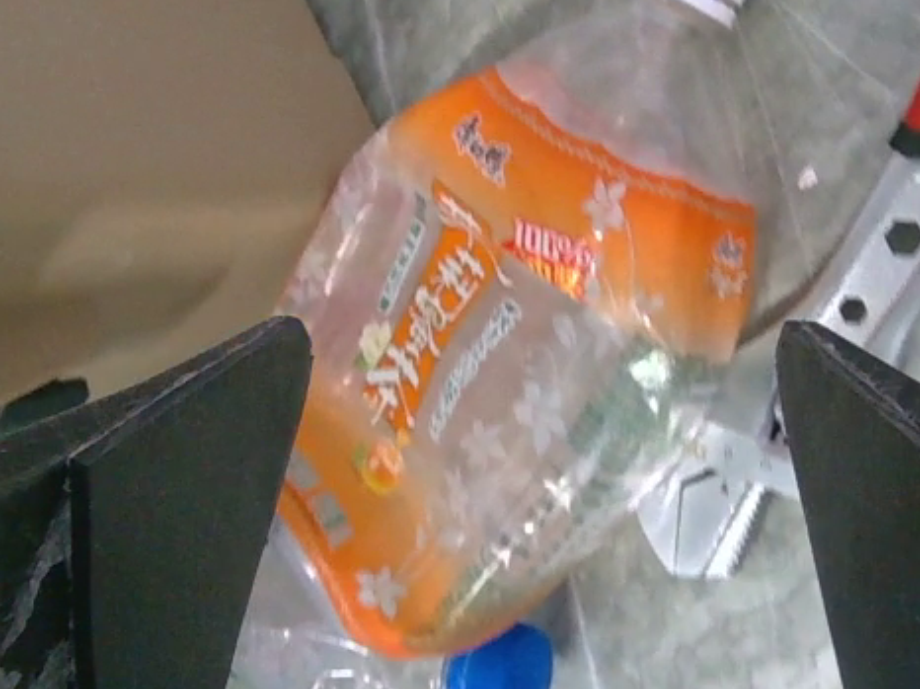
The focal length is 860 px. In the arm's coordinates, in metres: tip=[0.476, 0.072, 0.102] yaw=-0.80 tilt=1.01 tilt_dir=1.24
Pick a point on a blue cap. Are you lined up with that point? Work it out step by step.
Blue cap: at (500, 674)
Where the gripper would land if it went straight down: (666, 316)
Gap right in the image ≈ -0.064 m
Gap up in the image ≈ -0.104 m
Image right, in the arm's axes = (cos(yaw), sin(yaw)) = (cos(-0.80), sin(-0.80)) = (0.697, -0.717)
Image up, in the arm's axes = (-sin(yaw), cos(yaw)) = (0.717, 0.697)
Move = gap right × image right + gap up × image up = -0.064 × (0.697, -0.717) + (-0.104) × (0.717, 0.697) = (-0.119, -0.027) m
Goal = tip + move = (0.476, 0.072) + (-0.119, -0.027) = (0.357, 0.045) m
Distance to move = √((-0.119)² + (-0.027)²) = 0.122 m
Lined up (within 0.02 m)? 0.122 ≥ 0.02, so no
